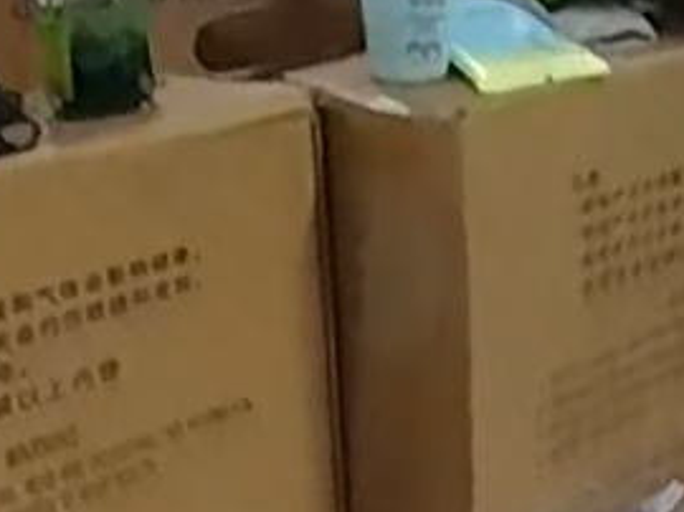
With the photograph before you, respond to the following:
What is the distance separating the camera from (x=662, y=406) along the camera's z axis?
703 millimetres

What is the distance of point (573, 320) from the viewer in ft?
2.094

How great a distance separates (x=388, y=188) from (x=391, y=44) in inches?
2.52

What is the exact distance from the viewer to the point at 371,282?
2.012 feet

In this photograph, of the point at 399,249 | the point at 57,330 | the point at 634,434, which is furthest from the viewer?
the point at 634,434

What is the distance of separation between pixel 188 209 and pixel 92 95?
59 mm

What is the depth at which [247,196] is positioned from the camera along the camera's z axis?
23.26 inches

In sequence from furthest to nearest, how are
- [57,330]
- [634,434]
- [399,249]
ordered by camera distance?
1. [634,434]
2. [399,249]
3. [57,330]

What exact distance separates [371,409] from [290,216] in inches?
3.52

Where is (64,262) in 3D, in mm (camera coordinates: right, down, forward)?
(-98, 2, 540)

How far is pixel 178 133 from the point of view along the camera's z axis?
0.568m

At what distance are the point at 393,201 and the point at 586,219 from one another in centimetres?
8.6

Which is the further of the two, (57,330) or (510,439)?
(510,439)

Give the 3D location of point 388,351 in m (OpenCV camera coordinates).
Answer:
(0.019, 0.038, 0.622)

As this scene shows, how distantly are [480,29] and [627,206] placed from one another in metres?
0.096

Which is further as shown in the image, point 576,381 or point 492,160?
point 576,381

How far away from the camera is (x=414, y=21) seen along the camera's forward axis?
24.24 inches

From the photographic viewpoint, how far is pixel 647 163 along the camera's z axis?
0.655 metres

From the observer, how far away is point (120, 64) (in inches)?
23.16

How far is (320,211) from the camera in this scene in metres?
0.614

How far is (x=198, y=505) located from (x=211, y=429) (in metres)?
0.030

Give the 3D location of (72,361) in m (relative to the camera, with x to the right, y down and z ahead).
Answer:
(-0.097, 0.038, 0.551)
